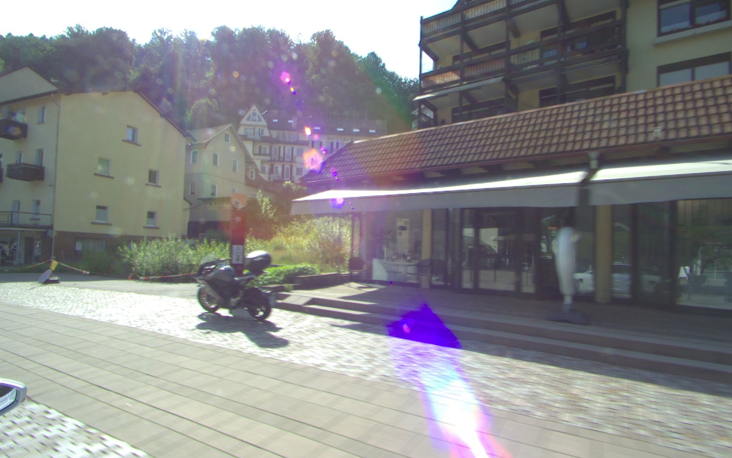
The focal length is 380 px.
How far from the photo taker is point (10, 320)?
24.1 feet

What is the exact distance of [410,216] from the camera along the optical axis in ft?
42.6

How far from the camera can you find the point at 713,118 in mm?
6813

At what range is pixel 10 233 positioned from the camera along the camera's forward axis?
30098mm

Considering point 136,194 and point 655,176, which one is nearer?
point 655,176

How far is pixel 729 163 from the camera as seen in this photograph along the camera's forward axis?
5.92 meters

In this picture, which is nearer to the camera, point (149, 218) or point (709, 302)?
point (709, 302)

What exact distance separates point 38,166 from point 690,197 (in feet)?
121

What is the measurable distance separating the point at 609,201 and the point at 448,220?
16.1 feet

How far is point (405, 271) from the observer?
11.7m

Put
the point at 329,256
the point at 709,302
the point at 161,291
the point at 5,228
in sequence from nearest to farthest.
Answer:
the point at 709,302, the point at 161,291, the point at 329,256, the point at 5,228

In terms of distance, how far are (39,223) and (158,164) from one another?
10159 mm

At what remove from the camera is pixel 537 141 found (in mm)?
8439

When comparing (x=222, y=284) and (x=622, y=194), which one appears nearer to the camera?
(x=622, y=194)

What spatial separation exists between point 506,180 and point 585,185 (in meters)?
1.46

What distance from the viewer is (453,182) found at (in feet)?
30.5

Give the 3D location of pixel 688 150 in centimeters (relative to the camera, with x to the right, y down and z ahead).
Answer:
(652, -153, 779)

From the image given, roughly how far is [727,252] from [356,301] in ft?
24.1

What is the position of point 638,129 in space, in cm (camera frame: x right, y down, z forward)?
(522, -183, 737)

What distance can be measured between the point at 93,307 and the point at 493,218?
15.5m

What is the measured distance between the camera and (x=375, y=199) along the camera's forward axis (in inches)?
332

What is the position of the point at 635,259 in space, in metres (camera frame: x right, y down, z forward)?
(5.75, 0.64, 8.15)

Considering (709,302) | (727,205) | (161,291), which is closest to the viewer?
(709,302)
